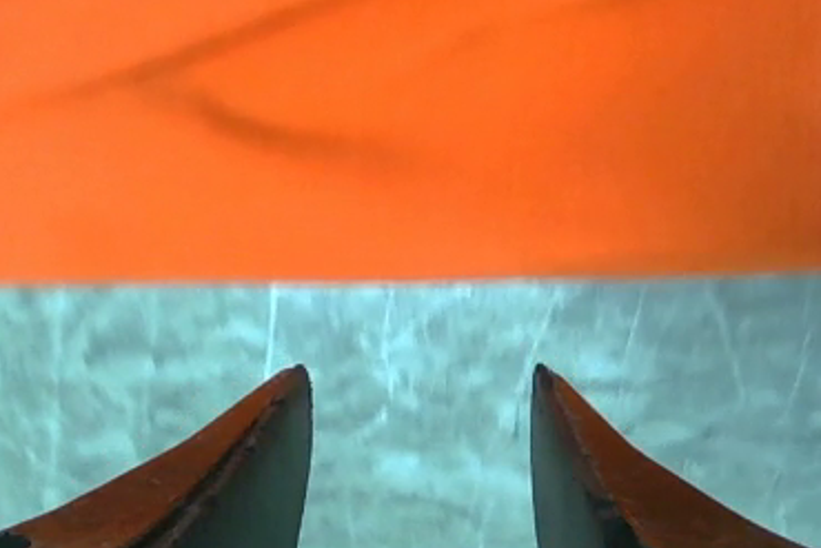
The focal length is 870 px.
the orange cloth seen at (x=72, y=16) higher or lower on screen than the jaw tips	higher
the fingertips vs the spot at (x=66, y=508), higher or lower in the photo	higher
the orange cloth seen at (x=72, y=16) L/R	left
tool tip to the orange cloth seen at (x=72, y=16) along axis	12 centimetres
